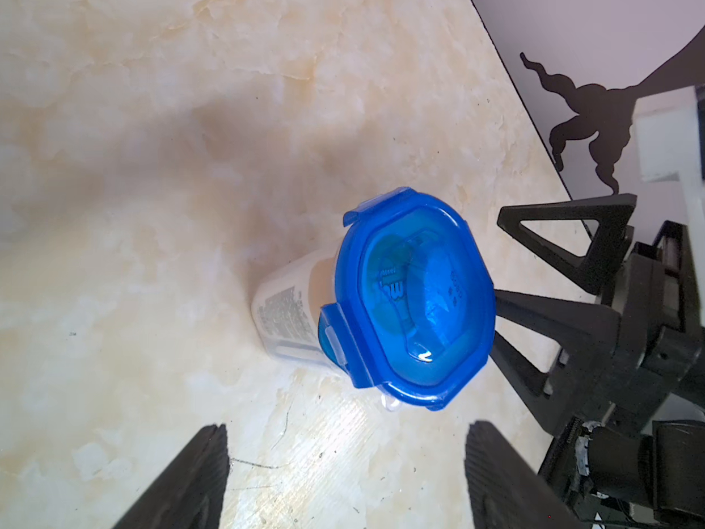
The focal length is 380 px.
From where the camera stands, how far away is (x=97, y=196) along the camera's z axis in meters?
0.228

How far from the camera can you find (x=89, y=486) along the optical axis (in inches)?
8.29

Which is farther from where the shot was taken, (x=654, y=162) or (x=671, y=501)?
(x=671, y=501)

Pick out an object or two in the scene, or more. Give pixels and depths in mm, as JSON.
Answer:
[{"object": "lid", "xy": [413, 297], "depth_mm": 167}]

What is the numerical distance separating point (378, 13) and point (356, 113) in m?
0.129

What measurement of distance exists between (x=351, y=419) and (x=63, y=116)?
277mm

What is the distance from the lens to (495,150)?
18.71 inches

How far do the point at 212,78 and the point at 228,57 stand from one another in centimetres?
2.4

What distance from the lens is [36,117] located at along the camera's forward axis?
0.704 ft

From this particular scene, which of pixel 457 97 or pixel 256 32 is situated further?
pixel 457 97

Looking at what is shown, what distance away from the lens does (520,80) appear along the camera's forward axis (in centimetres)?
60.1

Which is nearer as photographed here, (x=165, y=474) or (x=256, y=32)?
(x=165, y=474)

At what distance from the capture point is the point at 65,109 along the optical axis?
0.223m

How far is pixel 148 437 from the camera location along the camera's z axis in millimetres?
228

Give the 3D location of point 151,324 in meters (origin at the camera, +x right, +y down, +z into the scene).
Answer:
(-0.125, 0.034, 0.236)

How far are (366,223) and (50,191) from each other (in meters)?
0.192

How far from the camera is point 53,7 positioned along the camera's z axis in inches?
8.86

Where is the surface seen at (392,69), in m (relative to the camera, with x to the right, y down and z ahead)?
(0.043, -0.197, 0.394)
